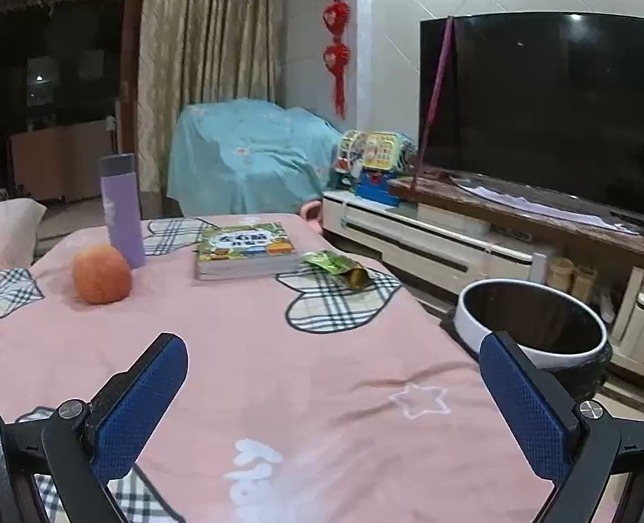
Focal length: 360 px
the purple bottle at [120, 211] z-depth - 51.7 centimetres
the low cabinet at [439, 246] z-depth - 135.5 centimetres
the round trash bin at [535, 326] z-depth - 45.6 centimetres
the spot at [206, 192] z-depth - 192.3 centimetres
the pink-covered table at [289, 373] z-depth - 34.6 centimetres
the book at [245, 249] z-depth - 57.4 centimetres
